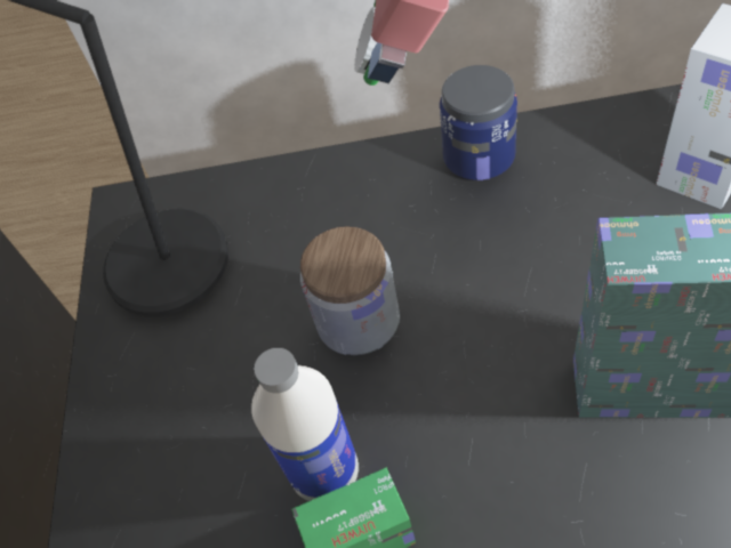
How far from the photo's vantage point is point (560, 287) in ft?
2.646

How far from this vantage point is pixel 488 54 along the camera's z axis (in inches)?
44.48

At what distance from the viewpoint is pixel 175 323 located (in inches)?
33.17

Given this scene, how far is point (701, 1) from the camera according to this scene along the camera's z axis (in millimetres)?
1097

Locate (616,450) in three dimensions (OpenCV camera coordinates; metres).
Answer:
(0.220, 0.155, 0.705)

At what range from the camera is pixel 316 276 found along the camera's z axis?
718 millimetres

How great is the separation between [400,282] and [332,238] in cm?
12.3

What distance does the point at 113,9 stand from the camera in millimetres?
1003

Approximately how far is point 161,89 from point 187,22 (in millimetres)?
123

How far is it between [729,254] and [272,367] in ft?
1.066

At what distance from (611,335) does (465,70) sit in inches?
14.65

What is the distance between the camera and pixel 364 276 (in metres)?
0.711

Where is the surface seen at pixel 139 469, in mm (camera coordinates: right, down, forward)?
(-215, 187, 752)

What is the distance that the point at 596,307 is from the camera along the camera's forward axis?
0.599 m

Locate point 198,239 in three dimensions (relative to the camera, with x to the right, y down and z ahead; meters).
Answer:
(-0.187, -0.039, 0.881)

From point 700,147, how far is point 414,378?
362mm

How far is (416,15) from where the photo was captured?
1.748 feet
